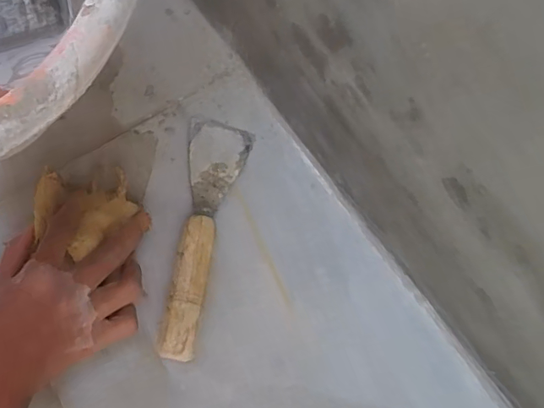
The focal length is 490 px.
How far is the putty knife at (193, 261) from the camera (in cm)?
45.4
